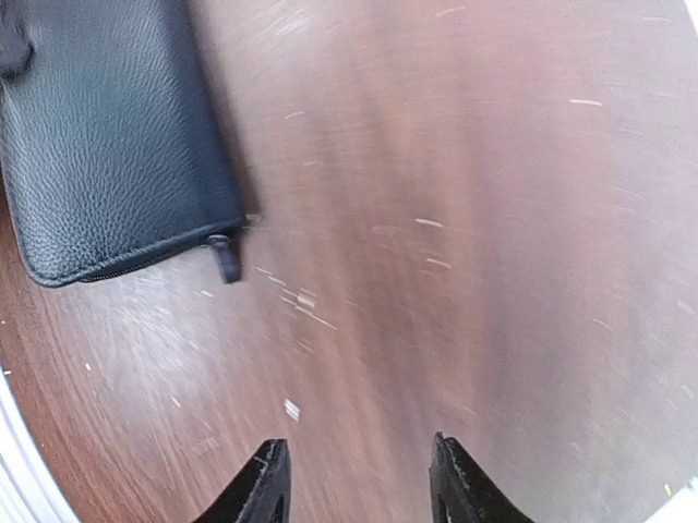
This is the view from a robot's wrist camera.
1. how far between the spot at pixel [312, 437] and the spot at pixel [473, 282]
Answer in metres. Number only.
0.126
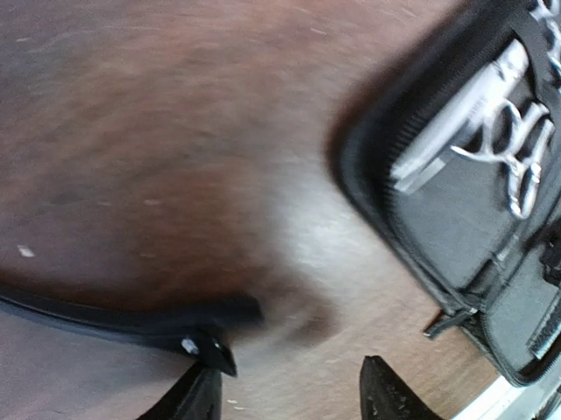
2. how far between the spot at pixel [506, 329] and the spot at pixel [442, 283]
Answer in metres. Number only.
0.083
